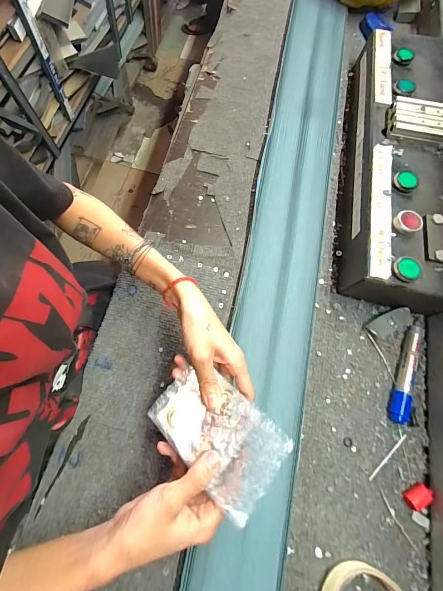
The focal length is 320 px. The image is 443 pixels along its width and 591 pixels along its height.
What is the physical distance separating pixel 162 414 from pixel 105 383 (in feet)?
0.35

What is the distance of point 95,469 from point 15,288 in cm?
28.3

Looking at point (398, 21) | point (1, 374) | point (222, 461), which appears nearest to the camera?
point (1, 374)

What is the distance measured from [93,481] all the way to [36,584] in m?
0.10

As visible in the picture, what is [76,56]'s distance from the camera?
2.645 feet

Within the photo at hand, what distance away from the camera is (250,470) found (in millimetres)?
341

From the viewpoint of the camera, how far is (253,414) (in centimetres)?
35.9

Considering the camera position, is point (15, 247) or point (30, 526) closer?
point (15, 247)

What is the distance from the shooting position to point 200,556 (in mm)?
410

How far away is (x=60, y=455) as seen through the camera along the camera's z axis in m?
0.41

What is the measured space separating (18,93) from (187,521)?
91.3cm

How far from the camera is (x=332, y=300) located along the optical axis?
47.8cm

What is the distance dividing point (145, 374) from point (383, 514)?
29.7 centimetres

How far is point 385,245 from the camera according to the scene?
0.41 metres

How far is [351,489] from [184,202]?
406 millimetres

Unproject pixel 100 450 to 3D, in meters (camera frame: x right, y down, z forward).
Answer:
(-0.146, 0.168, 0.423)

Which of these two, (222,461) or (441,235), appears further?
(441,235)

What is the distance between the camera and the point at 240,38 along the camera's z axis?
0.55m

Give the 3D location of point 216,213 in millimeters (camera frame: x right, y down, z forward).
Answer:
(-9, -137, 488)

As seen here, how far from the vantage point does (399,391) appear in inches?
17.72

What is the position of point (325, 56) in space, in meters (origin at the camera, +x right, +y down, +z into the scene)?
(0.200, -0.462, 0.545)

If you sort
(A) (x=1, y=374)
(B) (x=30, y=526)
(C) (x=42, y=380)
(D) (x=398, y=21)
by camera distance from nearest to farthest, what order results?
(A) (x=1, y=374) → (C) (x=42, y=380) → (B) (x=30, y=526) → (D) (x=398, y=21)
